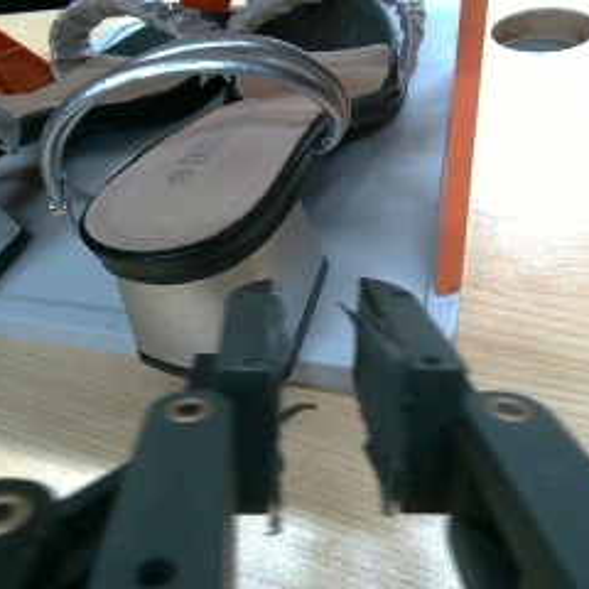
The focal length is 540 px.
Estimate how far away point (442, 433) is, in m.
0.076
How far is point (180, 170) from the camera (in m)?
0.147
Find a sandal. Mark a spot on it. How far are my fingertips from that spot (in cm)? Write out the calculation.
Where the fingertips would meet: pixel (313, 324), depth ≈ 11.2 cm
Sandal: pixel (195, 227), depth ≈ 12.7 cm
Ahead = object depth - fingertip depth = 12.7 - 11.2 = 1.5 cm
Right of the fingertips ≈ -2.7 cm
Down from the fingertips ≈ -2.2 cm
Total distance = √(ahead² + right² + down²) = √(1.5² + (-2.7)² + (-2.2)²) = 3.8 cm
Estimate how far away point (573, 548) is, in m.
0.048
